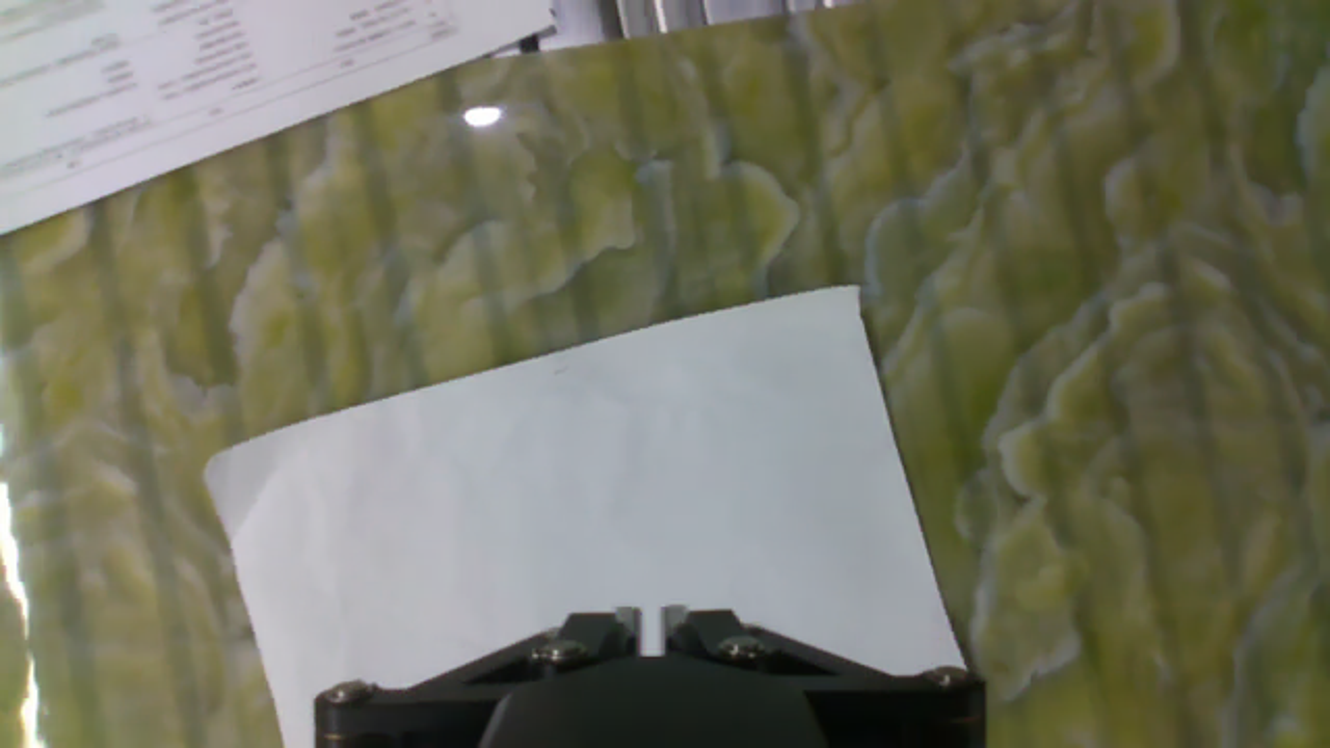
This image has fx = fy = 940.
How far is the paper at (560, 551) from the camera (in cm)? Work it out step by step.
True span ≈ 29.5 cm
Edge pixels: (254, 622), (902, 473)
Span in pixels = √((902 − 254)² + (622 − 473)²) = 665 px
Distance from the camera = focal length × true span ÷ span in pixels = 940 × 29.5 ÷ 665 = 41.7 cm
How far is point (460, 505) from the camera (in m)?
0.42
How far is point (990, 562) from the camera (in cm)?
44.1
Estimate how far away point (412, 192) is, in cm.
42.3
